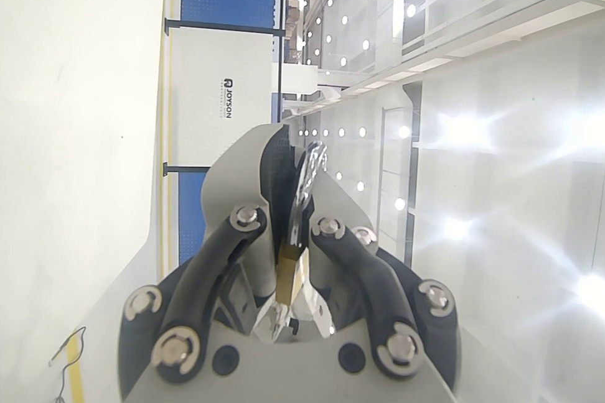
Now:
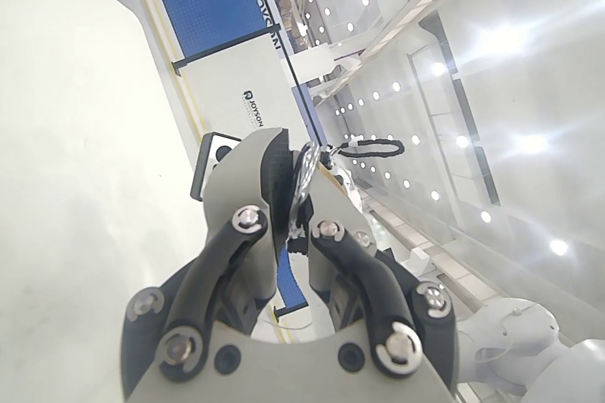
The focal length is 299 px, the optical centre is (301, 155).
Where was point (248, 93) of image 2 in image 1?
[229, 81]
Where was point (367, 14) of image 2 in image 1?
[362, 57]
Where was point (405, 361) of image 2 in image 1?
on the gripper
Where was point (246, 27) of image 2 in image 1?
[252, 19]
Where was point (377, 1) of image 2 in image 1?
[375, 50]
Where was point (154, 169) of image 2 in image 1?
[121, 126]
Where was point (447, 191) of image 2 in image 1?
hidden
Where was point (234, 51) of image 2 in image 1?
[231, 36]
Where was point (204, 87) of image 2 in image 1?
[186, 56]
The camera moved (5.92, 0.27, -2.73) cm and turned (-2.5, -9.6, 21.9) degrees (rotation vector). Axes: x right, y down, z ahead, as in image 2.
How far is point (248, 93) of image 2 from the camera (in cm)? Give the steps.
Same point in image 1: (229, 81)
Lens distortion: small
With the camera's turn undone = (229, 81) rotated by (2.5, 9.6, -21.9) degrees = (255, 92)
Shift in x = 255 - 248 = 7 px, too small to triangulate
Depth by eye ~ 305.7 cm
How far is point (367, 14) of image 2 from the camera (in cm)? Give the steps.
Same point in image 1: (362, 57)
Lens distortion: small
With the camera's turn undone = (362, 57) rotated by (2.5, 9.6, -21.9) degrees = (370, 12)
Shift in x = 370 - 367 = 3 px, too small to triangulate
Depth by eye ~ 610.2 cm
